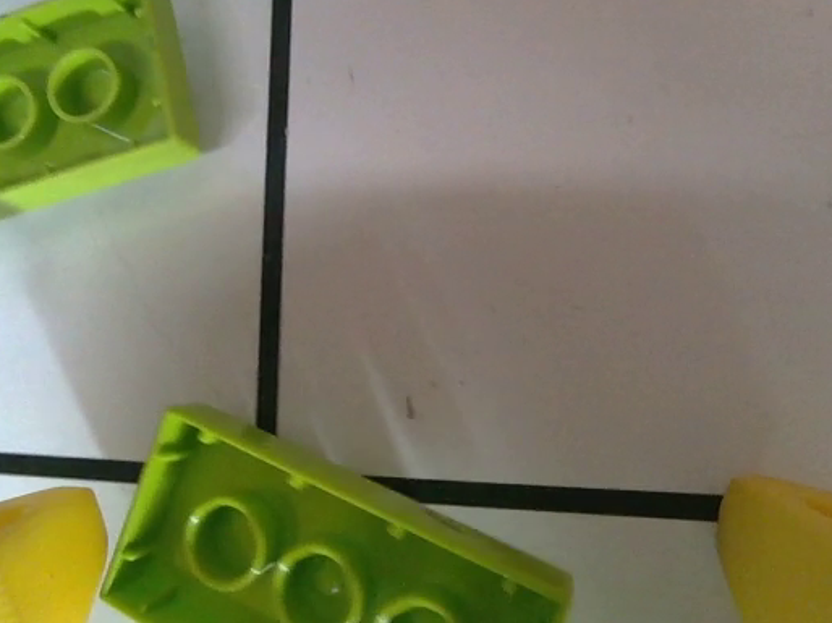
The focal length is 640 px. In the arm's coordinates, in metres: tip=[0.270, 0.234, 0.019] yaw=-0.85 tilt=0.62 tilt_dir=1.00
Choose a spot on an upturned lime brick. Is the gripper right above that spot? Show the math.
Upturned lime brick: at (337, 560)
Where the gripper would land: (407, 518)
Offset right in the image ≈ -0.010 m
Offset up in the image ≈ -0.005 m
Image right, in the arm's axes = (cos(yaw), sin(yaw)) = (cos(-0.85), sin(-0.85)) = (0.660, -0.751)
Image up, in the arm's axes = (-sin(yaw), cos(yaw)) = (0.751, 0.660)
Move = offset right × image right + offset up × image up = -0.010 × (0.660, -0.751) + (-0.005) × (0.751, 0.660) = (-0.010, 0.004) m
Goal = tip + move = (0.270, 0.234) + (-0.010, 0.004) = (0.260, 0.238) m
Distance to move = √((-0.010)² + 0.004²) = 0.011 m
Lined up (within 0.02 m)? 0.011 < 0.02, so yes
